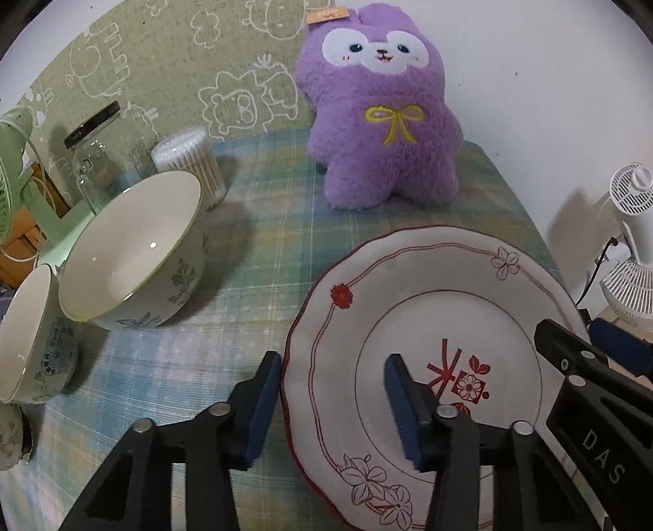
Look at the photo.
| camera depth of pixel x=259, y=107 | 11.4 in |
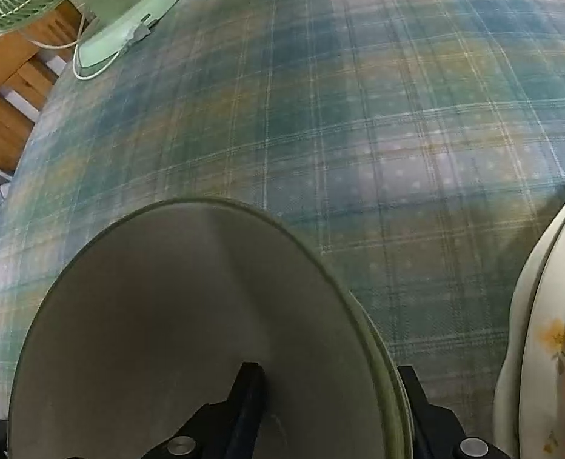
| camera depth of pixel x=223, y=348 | 4.7 in |
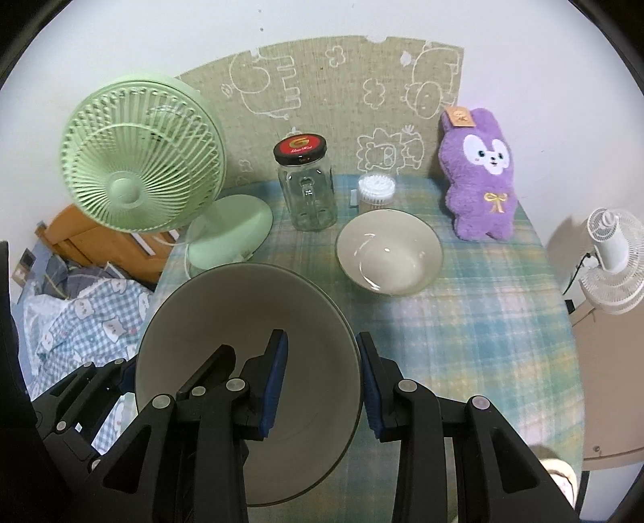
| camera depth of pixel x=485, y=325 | 10.7 in |
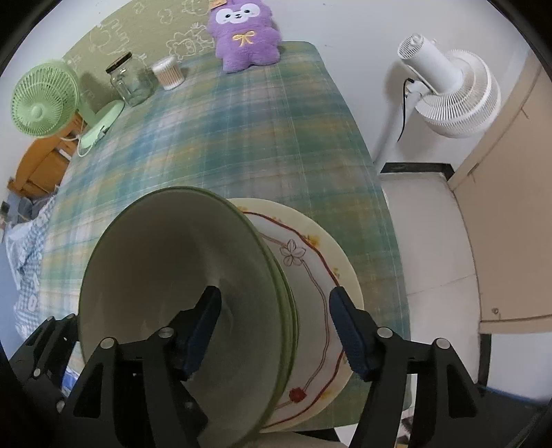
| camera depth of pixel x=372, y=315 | 6.8 in |
